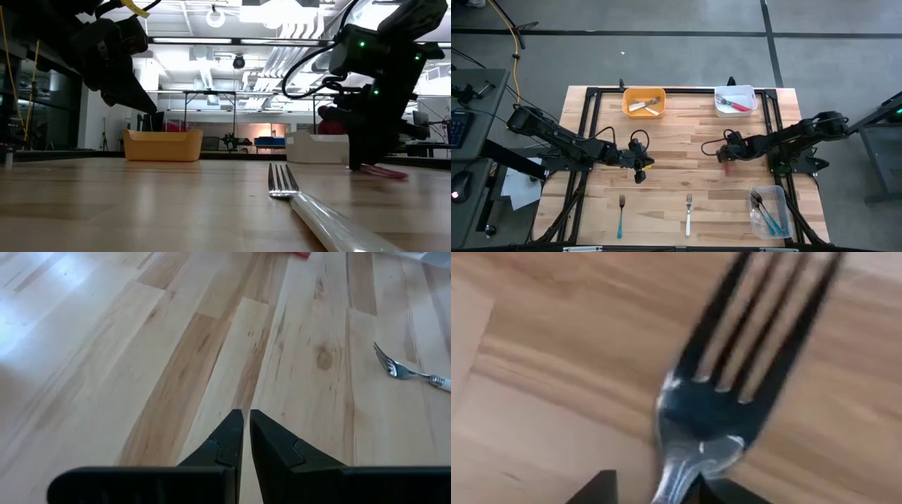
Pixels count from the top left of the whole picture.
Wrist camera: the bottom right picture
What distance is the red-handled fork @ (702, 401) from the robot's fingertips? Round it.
Close to 1 inch.
